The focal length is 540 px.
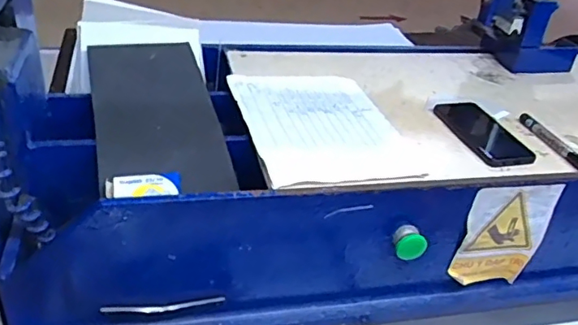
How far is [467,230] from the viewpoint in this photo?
71.1 centimetres

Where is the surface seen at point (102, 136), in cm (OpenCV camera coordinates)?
(-24.2, -3.4, 70.7)

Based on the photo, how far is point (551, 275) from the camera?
0.811m

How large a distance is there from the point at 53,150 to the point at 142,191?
0.474ft

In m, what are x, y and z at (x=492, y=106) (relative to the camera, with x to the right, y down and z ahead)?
(0.321, -0.089, 0.860)

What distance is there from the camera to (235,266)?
669 millimetres

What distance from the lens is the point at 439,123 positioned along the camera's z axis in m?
0.809

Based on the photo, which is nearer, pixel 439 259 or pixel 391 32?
pixel 439 259

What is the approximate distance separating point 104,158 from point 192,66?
0.254 m

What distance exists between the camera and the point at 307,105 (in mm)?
806

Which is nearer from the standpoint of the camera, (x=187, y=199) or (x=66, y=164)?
(x=187, y=199)

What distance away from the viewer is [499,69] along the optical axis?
3.292 feet

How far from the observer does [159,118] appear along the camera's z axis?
74.9 cm

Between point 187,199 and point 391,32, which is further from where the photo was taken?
point 391,32

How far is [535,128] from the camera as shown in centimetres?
80.7

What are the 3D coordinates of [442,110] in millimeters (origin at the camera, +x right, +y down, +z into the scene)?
(235, -79, 837)

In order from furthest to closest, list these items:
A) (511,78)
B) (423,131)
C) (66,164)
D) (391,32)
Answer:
(391,32) → (511,78) → (423,131) → (66,164)

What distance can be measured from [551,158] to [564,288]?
0.201m

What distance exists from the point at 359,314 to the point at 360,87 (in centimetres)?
36.2

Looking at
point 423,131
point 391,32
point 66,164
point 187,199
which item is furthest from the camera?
point 391,32

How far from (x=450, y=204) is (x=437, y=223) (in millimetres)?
33

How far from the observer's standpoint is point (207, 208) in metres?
0.611
